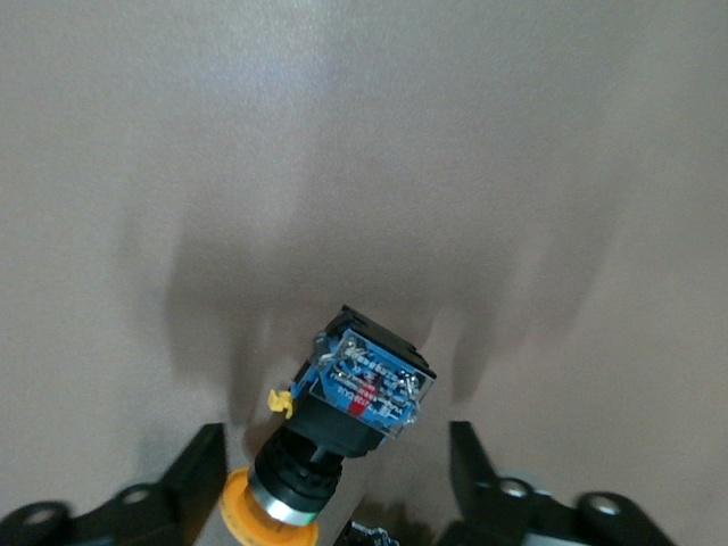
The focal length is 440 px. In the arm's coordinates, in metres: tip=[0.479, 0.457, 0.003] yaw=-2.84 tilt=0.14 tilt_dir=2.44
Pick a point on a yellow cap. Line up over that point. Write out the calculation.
Yellow cap: at (251, 526)
Going straight down, the gripper lands at: (337, 435)
Offset right in the image ≈ -0.028 m
Offset up in the image ≈ -0.011 m
Image right, in the arm's axes = (cos(yaw), sin(yaw)) = (cos(-2.84), sin(-2.84)) = (-0.955, -0.297)
Image up, in the arm's axes = (-sin(yaw), cos(yaw)) = (0.297, -0.955)
Move = offset right × image right + offset up × image up = -0.028 × (-0.955, -0.297) + (-0.011) × (0.297, -0.955) = (0.023, 0.019) m
Target = tip + move = (0.479, 0.457) + (0.023, 0.019) = (0.502, 0.476) m
Distance to move = √(0.023² + 0.019²) = 0.030 m
Lined up before the move (within 0.02 m)? 0.030 ≥ 0.02, so no
